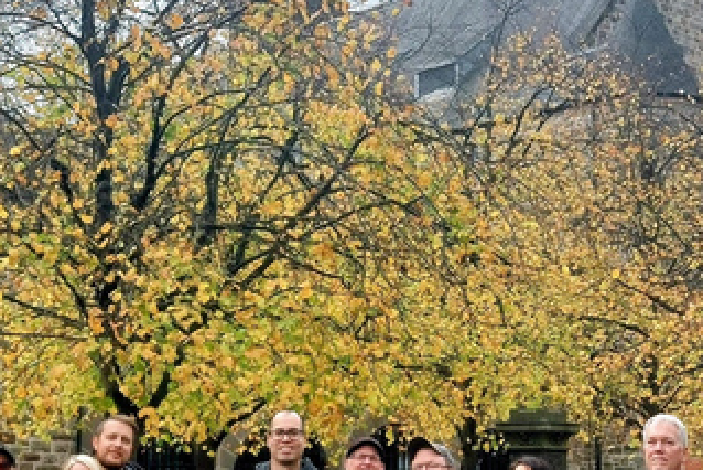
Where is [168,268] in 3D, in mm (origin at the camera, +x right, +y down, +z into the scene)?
(-1400, 255, 11740)

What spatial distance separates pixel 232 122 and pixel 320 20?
1141mm

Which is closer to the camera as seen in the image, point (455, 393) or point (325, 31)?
point (325, 31)

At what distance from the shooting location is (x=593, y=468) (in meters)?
29.9

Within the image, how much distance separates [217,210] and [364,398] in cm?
211

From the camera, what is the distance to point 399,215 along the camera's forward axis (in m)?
13.2

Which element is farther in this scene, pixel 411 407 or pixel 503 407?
pixel 503 407

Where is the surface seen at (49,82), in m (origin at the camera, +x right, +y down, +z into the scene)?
(-2.53, -1.27, 12.97)

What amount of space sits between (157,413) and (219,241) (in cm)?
157

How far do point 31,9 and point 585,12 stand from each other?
2235cm

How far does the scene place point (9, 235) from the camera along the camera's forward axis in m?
11.8

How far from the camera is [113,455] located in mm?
6612

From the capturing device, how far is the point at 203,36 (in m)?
12.8

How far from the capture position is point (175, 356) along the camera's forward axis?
11.4m

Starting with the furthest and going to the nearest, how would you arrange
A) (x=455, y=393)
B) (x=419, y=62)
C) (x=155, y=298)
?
(x=419, y=62) → (x=455, y=393) → (x=155, y=298)

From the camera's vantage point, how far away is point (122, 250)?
1196 centimetres

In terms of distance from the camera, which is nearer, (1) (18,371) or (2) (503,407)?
(1) (18,371)

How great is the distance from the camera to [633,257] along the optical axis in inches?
885

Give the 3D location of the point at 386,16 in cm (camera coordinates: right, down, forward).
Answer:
(55, -335, 2394)

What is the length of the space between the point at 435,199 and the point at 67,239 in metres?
3.07

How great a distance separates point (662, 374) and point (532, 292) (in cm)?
208

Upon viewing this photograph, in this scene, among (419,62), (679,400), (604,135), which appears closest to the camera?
(679,400)

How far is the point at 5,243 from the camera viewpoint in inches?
457
